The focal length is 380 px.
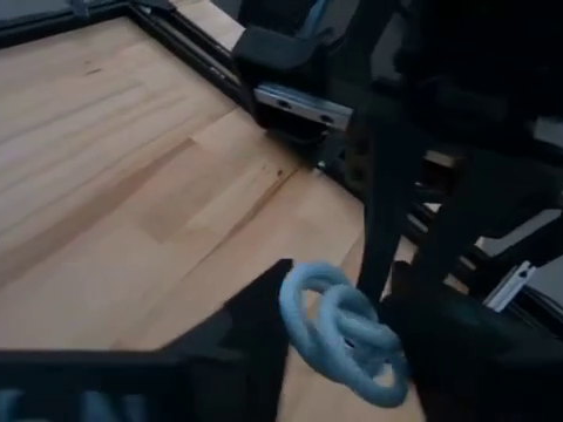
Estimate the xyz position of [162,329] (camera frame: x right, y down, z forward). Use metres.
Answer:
(-0.121, 0.122, 0.397)

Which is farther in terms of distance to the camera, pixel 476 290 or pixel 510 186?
pixel 476 290

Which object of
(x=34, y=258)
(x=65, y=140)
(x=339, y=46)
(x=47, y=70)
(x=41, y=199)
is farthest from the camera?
(x=47, y=70)

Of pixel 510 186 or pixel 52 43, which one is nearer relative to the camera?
pixel 510 186

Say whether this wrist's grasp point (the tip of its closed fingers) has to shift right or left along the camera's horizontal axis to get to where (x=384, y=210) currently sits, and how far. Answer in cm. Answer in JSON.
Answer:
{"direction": "right", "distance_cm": 1.9}

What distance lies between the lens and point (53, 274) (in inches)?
15.40

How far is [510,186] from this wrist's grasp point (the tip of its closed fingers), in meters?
0.066

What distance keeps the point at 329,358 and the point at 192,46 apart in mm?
656

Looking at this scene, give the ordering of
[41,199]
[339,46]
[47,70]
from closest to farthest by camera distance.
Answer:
[339,46]
[41,199]
[47,70]

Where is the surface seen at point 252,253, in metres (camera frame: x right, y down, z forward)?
(-0.035, 0.054, 0.485)

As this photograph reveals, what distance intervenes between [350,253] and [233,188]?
188mm

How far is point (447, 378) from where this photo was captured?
7.0 centimetres

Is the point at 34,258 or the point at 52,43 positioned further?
the point at 52,43

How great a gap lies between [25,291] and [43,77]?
299 mm

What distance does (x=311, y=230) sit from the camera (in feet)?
1.763

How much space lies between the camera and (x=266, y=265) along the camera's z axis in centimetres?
48.2

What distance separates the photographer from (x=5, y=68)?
1.666 ft

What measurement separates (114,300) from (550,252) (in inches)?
21.07

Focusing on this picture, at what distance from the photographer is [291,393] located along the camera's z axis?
1.330 feet

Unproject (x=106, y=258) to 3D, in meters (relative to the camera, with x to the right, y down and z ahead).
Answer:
(-0.186, 0.051, 0.418)

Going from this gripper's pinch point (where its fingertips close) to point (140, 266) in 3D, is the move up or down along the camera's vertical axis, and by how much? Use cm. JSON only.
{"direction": "down", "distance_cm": 4.1}

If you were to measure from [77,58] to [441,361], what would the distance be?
0.635m

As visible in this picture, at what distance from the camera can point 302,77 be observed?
155mm

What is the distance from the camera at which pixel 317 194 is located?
0.580 m

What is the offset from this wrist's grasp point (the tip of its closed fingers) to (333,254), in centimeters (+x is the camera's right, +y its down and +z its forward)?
(5.5, 4.1, 41.9)

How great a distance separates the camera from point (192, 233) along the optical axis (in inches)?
18.53

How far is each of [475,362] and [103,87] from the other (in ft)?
1.959
